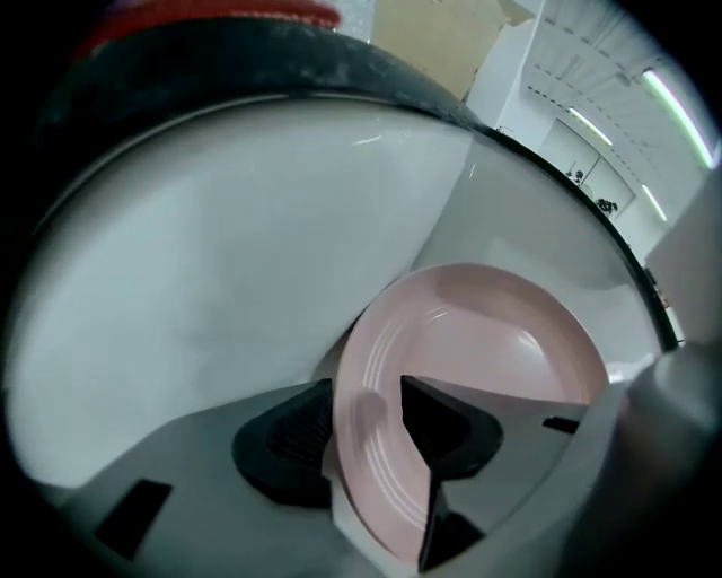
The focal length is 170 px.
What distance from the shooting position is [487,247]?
0.570 ft

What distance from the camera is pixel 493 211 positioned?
173 mm

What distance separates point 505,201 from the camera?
166 mm

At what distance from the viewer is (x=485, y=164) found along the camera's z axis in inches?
6.28

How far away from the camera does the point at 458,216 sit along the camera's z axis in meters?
0.178
